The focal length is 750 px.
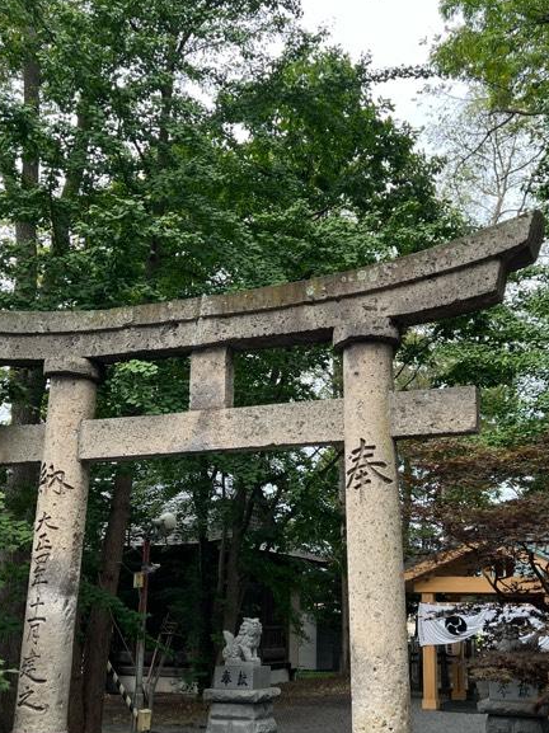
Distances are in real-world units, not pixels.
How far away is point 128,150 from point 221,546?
12.2 metres

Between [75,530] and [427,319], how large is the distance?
4.40 m

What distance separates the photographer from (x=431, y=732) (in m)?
14.2

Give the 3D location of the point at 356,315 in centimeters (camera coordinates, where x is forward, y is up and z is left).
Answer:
(753, 50, -82)

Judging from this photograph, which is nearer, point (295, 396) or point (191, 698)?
point (295, 396)

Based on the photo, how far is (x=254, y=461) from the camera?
538 inches

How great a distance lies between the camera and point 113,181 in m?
12.4

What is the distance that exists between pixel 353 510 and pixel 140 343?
3.23 metres

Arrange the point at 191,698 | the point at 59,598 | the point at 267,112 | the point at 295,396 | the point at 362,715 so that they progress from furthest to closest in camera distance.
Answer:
the point at 191,698, the point at 295,396, the point at 267,112, the point at 59,598, the point at 362,715

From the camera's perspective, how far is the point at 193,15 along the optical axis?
12710 millimetres

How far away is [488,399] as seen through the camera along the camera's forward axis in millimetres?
19621

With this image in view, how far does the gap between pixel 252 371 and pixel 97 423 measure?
7.04 metres

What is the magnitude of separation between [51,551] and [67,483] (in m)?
0.76

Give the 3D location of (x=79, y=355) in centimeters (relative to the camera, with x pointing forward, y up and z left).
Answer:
(886, 12, 224)

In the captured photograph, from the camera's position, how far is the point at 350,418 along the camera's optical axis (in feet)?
23.7

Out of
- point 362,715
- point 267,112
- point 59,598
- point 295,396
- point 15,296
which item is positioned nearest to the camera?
point 362,715

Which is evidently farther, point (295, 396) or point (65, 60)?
point (295, 396)

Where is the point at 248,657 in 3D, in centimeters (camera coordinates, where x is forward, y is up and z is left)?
(1236, -490, 44)

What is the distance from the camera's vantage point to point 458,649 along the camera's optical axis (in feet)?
69.0

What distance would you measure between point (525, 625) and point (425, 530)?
3.58 m

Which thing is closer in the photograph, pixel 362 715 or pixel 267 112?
pixel 362 715

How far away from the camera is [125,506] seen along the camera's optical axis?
12.4 meters

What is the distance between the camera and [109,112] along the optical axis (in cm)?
1173
